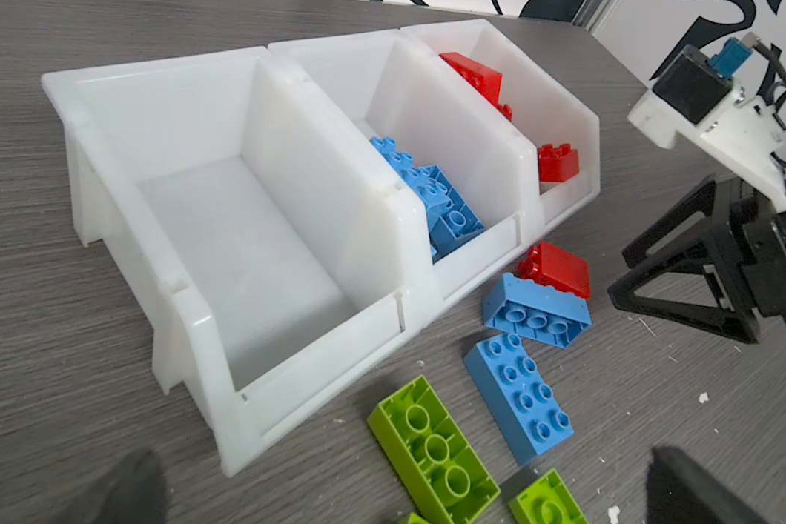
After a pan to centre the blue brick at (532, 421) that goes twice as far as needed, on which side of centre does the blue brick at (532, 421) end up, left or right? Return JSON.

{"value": "left"}

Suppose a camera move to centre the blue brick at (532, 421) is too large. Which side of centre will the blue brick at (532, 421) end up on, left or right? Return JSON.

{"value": "left"}

